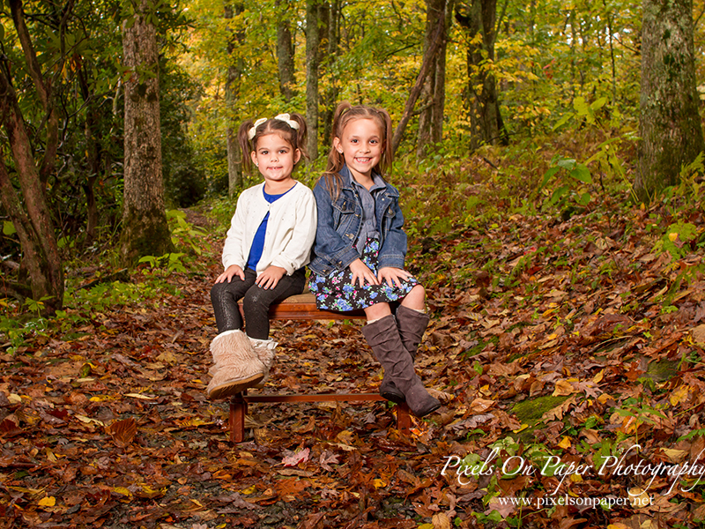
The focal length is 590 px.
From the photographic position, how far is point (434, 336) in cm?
526

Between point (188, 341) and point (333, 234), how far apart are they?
2754 mm

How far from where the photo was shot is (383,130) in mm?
3643

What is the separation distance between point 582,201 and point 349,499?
14.6ft

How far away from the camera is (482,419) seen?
344 centimetres

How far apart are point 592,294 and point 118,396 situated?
11.7 ft

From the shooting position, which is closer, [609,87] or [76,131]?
[76,131]

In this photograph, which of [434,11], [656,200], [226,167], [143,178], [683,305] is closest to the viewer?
[683,305]

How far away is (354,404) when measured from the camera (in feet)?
13.9

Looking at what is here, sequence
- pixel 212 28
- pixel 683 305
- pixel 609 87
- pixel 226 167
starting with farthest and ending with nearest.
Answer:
pixel 226 167 > pixel 212 28 > pixel 609 87 > pixel 683 305

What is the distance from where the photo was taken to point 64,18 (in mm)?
5115

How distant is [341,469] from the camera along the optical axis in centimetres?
303

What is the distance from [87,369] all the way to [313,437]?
6.38ft

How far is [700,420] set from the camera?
8.77 ft

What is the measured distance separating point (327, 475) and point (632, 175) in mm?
5766

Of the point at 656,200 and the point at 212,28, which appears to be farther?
the point at 212,28

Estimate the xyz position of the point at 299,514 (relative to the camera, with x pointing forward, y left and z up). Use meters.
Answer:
(2.61, 0.24, -1.11)

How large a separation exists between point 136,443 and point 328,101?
15.8m

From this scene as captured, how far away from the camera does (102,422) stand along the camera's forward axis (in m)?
3.55

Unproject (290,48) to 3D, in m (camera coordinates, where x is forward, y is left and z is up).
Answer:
(18.08, 1.91, 6.66)

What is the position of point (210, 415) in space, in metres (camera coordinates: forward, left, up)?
(3.94, 0.96, -1.02)

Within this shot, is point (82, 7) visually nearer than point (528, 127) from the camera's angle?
Yes

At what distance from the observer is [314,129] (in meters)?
14.1
